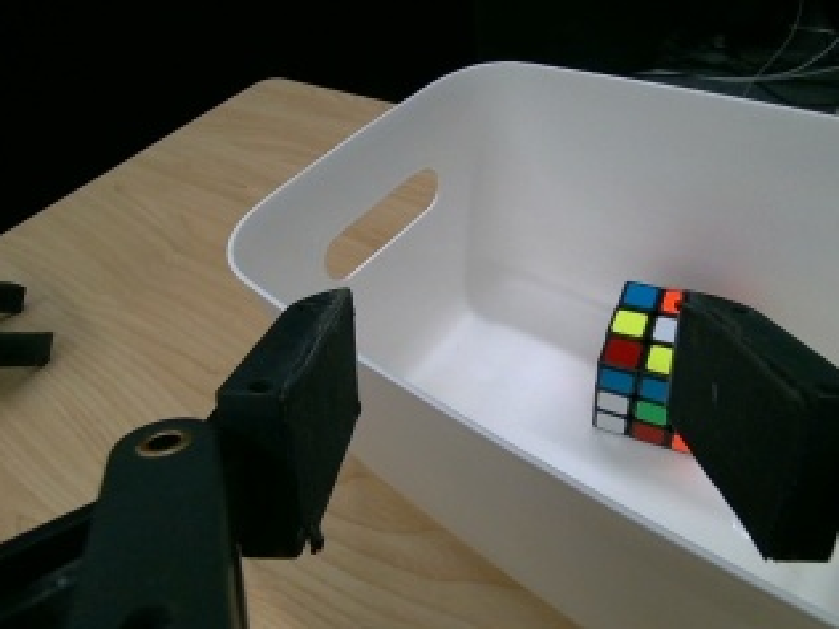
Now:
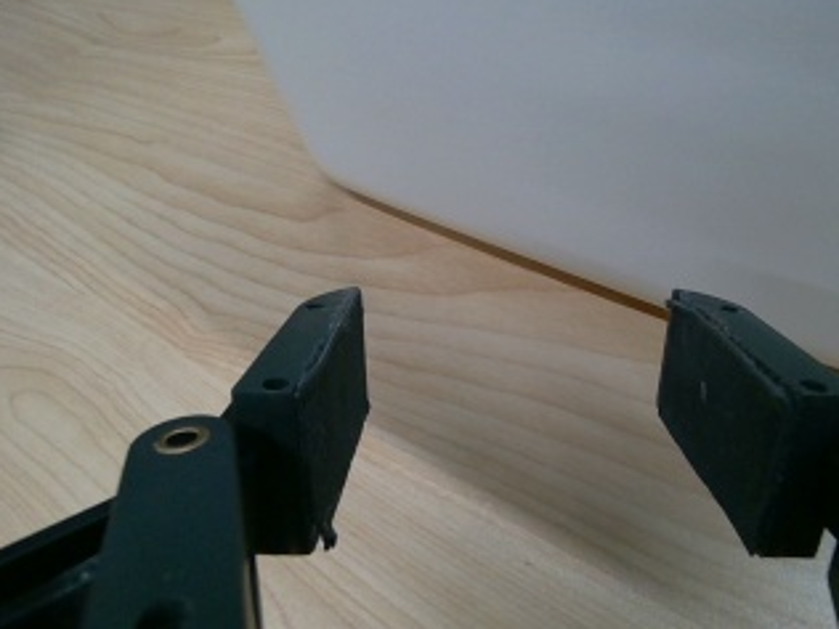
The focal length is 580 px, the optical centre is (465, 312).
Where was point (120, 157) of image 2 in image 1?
[192, 386]
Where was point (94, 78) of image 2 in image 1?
[174, 290]
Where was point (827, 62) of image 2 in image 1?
[663, 608]
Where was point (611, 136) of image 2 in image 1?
[549, 560]
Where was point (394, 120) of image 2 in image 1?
[406, 473]
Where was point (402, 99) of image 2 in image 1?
[412, 471]
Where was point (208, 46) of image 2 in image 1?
hidden
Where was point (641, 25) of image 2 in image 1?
[558, 542]
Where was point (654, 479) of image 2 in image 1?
out of view
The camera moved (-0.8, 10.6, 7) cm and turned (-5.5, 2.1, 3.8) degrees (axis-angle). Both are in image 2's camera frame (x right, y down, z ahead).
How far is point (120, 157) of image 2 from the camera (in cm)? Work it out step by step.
Match in image 1: (192, 386)
Lens distortion: small
Corrected for the turn = (192, 386) rotated by (5.5, -2.1, -3.8) degrees = (172, 350)
Shift in y = 350 - 157 = 193 px
Pixels from centre = 350 - 312 = 38 px
Depth = (focal length * move down - pixels from centre * move ahead) / shift = (580 * 10.6 - 38 * 7) / 193 = (6148 - 266) / 193 = 5882 / 193 = 30.5 cm
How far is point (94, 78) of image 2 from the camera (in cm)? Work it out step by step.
Match in image 1: (174, 290)
Lens distortion: small
Corrected for the turn = (174, 290) rotated by (5.5, -2.1, -3.8) degrees = (142, 254)
Shift in y = 254 - 78 = 176 px
Pixels from centre = 254 - 312 = -58 px
Depth = (focal length * move down - pixels from centre * move ahead) / shift = (580 * 10.6 - (-58) * 7) / 176 = (6148 - (-406)) / 176 = 6554 / 176 = 37.2 cm
